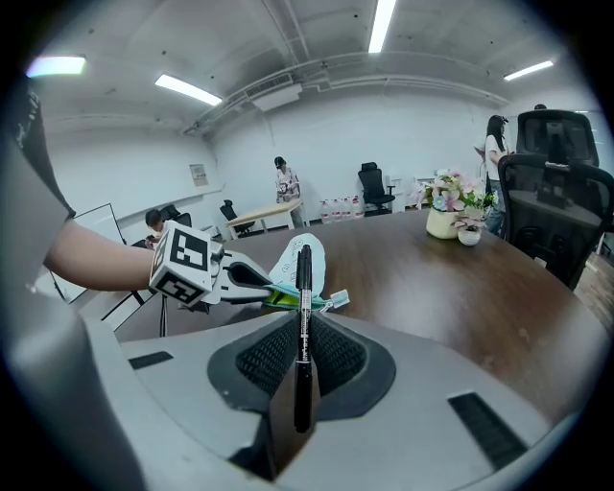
how far away is the spot at 219,290 from the camera in this shot
No need to be exact. Tell me briefly. Answer: Looks like 0.2 metres.
How far off is the spot at 299,154 from whoever took this picture? No need to be exact. Tell me briefly. Answer: Close to 3.0 metres.
how far away is the spot at 207,198 from the camera in this shot
No need to be exact. Tell me briefly. Answer: Roughly 3.2 metres from the viewpoint.
How far into the scene is the spot at 395,204, counting from the camera? No need to be exact. Tell me briefly. Answer: Depth: 2.8 metres.
Please determine how far apart the spot at 256,196 and the spot at 395,204 are. No need to be exact. Tell me briefly. Answer: Around 3.3 metres.
what is distance of the spot at 373,163 to the camera
No need to be exact. Tell me briefly. Answer: Close to 2.7 metres.
What's the camera depth reading for the spot at 366,263? No need to be exact. Tell me briefly. Answer: Roughly 0.3 metres from the viewpoint.
